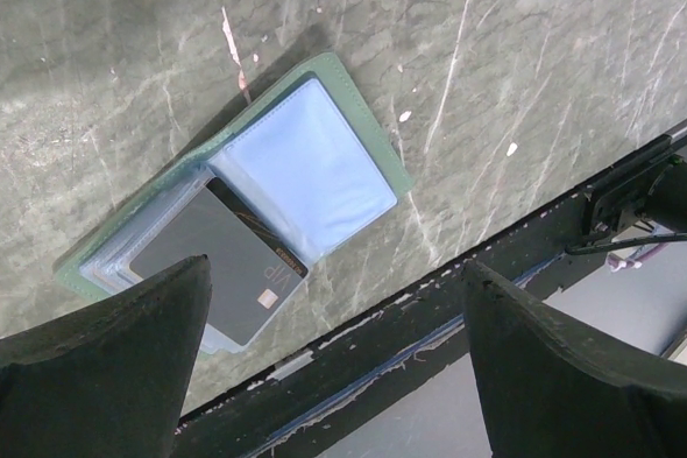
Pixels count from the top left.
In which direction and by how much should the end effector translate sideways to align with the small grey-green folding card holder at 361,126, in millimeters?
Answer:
Right 8 mm
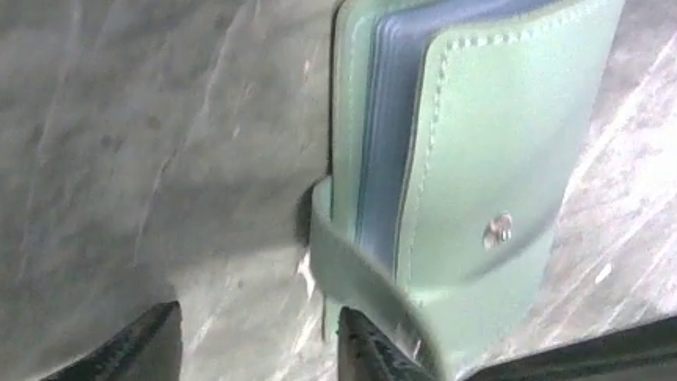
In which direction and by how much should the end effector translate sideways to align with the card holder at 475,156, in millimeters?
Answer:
Right 44 mm
